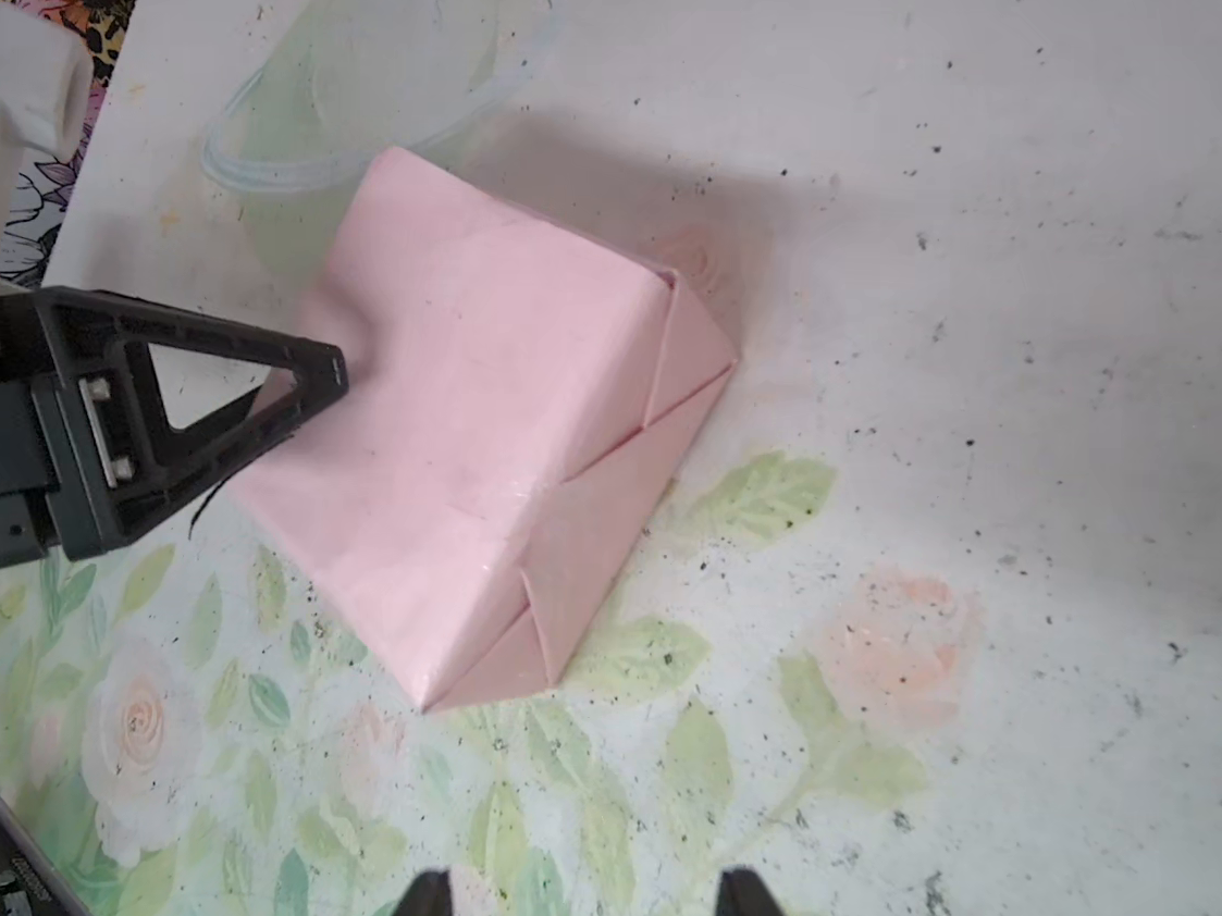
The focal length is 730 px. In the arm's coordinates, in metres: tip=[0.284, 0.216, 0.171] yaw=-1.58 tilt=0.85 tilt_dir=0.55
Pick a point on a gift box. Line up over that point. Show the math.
Gift box: at (460, 502)
Spot straight below the gripper: (835, 769)
Gap right in the picture ≈ -0.089 m
Gap up in the picture ≈ 0.074 m
Picture right, in the arm's axes = (cos(yaw), sin(yaw)) = (cos(-1.58), sin(-1.58)) = (-0.009, -1.000)
Picture up, in the arm's axes = (-sin(yaw), cos(yaw)) = (1.000, -0.009)
Move = gap right · picture right + gap up · picture up = -0.089 · (-0.009, -1.000) + 0.074 · (1.000, -0.009) = (0.075, 0.088) m
Goal = tip + move = (0.284, 0.216) + (0.075, 0.088) = (0.359, 0.304) m
Length of the move = √(0.075² + 0.088²) = 0.116 m
Lined up before the move (within 0.02 m)? 0.116 ≥ 0.02, so no
